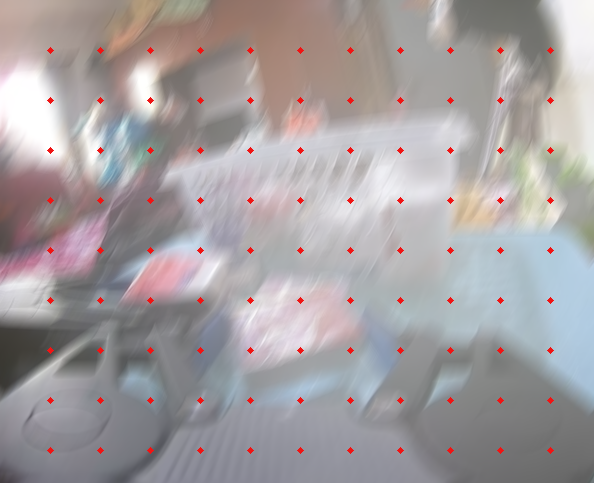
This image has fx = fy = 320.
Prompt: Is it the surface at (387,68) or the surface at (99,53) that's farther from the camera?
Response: The surface at (99,53).

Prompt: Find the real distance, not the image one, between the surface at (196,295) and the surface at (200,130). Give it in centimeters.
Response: 342 cm.

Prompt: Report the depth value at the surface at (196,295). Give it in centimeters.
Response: 19 cm.

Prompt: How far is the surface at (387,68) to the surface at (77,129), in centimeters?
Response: 335 cm.

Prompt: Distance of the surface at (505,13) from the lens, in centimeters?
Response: 73 cm.

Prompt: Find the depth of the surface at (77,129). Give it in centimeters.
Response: 292 cm.

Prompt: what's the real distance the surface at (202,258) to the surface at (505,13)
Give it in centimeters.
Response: 125 cm.

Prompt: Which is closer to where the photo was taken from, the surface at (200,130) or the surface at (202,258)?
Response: The surface at (202,258).

